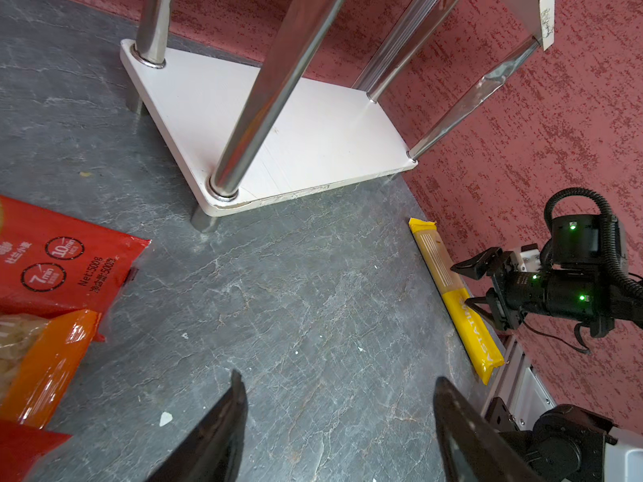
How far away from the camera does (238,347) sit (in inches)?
10.75

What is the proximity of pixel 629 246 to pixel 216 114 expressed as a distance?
708 millimetres

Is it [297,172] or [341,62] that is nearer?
[297,172]

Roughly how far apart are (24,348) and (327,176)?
1.014ft

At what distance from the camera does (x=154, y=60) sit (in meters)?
0.290

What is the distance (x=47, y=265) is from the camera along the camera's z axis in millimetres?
203

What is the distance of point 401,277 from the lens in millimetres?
476

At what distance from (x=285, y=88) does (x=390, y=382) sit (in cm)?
34.1

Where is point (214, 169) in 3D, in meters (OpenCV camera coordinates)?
(-0.096, -0.061, 0.255)

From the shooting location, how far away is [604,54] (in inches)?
17.22

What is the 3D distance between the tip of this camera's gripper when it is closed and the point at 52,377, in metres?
0.192

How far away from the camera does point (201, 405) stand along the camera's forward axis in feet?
0.774

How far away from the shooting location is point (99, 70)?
334 millimetres

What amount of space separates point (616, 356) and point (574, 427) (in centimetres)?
35.9

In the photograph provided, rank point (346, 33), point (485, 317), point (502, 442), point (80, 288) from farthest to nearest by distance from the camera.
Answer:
1. point (346, 33)
2. point (485, 317)
3. point (80, 288)
4. point (502, 442)

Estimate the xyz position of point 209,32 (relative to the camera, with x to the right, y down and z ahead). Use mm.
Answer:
(-193, -342, 489)

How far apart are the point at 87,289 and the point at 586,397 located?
0.853m

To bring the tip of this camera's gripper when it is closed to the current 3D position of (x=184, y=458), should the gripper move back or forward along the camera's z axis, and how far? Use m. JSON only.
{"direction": "back", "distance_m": 0.028}

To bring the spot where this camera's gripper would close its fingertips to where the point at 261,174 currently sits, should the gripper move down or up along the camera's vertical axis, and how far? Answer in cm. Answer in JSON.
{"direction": "up", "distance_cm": 12.0}

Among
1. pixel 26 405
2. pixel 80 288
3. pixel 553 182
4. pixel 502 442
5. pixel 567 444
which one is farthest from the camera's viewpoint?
pixel 553 182

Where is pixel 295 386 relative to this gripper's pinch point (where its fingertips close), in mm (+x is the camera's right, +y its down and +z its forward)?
(-32, 91, 191)

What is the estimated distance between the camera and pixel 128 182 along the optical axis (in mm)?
291

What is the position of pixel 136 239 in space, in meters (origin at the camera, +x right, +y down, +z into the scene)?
(-0.164, -0.002, 0.256)

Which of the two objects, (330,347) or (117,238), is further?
(330,347)

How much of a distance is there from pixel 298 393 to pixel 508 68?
57.2cm

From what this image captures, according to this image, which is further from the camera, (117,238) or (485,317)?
(485,317)

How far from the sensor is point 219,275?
0.297 meters
